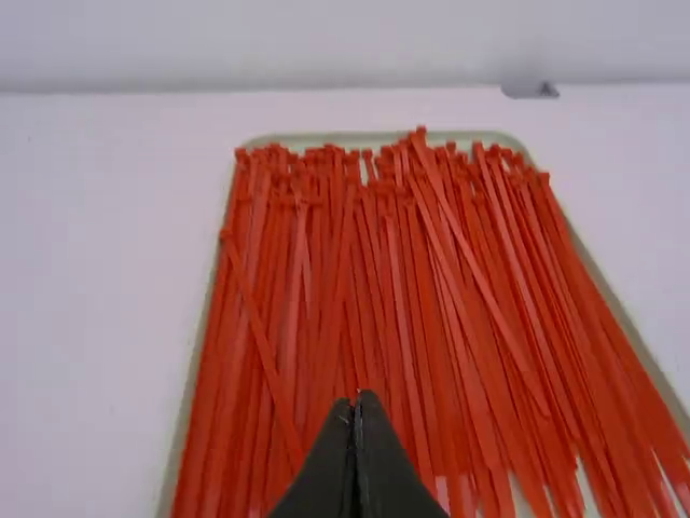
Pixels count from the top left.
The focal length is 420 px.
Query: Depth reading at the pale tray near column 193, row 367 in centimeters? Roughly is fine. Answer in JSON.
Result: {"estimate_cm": 24}
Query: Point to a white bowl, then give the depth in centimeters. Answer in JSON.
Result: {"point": null, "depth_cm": null}
